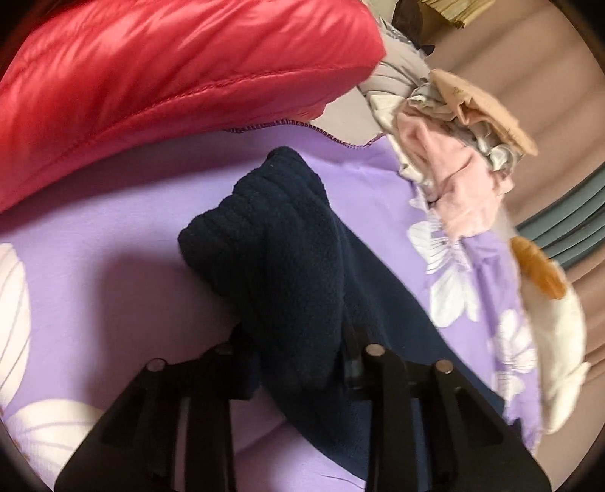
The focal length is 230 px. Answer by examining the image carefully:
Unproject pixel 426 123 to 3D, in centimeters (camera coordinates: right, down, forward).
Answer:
(16.2, -16.5, 24.4)

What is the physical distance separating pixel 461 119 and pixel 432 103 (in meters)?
0.046

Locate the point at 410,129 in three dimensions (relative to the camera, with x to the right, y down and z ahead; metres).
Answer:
(0.145, -0.162, 0.261)

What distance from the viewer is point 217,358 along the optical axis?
71 mm

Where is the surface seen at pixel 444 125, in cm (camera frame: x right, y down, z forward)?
(18.4, -16.2, 23.2)

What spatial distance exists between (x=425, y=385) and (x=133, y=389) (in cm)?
9.9

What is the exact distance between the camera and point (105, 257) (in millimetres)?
88

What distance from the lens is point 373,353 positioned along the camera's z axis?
0.244 ft

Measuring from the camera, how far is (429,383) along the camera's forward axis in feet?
0.208

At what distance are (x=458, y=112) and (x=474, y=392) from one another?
0.958 ft

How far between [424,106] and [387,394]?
0.316 m

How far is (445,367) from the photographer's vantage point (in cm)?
6.5

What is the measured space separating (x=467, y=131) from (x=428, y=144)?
6.0 centimetres

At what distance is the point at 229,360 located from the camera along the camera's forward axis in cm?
7.1

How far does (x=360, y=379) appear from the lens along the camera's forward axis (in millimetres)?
69

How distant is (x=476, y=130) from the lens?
206 mm

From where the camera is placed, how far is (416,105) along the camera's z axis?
0.243 meters
